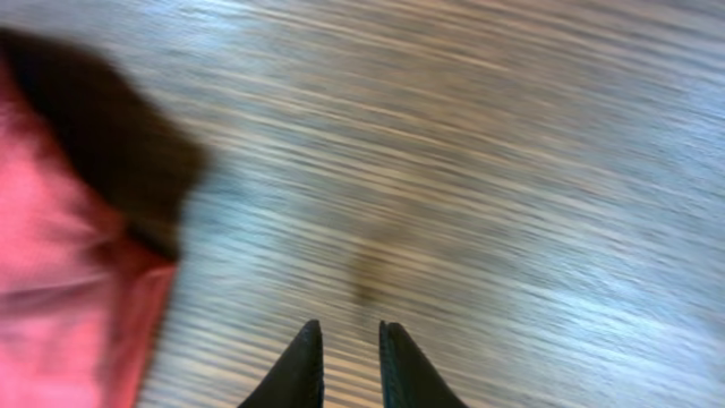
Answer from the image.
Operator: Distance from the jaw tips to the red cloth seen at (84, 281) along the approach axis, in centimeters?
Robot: It's 0.7 cm.
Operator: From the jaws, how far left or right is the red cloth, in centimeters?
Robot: Around 7.3 cm to the left.
